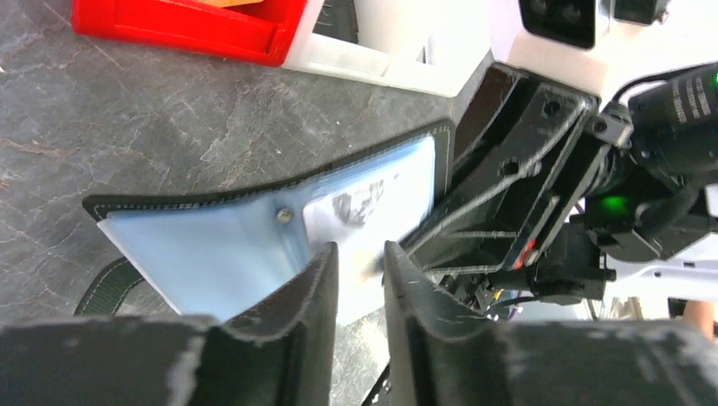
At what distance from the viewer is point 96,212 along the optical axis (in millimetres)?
138

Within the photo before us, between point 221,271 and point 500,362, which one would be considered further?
point 221,271

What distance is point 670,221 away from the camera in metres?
0.252

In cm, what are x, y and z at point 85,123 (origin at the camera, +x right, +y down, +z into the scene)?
(-15.3, -4.4, 19.8)

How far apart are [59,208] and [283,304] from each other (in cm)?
17.4

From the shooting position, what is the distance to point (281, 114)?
0.952ft

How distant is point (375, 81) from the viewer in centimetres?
33.1

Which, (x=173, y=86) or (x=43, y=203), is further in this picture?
(x=173, y=86)

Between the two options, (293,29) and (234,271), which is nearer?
(234,271)

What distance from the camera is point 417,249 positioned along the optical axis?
0.180 metres

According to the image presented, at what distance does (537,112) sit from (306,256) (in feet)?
0.410

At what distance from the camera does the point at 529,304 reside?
600 millimetres

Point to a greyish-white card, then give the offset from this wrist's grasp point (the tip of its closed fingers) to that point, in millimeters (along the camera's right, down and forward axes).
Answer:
(372,201), offset (5, -19, 2)

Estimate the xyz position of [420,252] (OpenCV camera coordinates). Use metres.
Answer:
(0.027, 0.024, 0.182)

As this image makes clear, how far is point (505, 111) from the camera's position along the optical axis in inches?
7.33

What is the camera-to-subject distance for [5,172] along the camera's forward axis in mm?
174

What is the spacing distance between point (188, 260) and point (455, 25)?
38.8 cm

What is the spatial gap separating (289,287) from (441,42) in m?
0.403
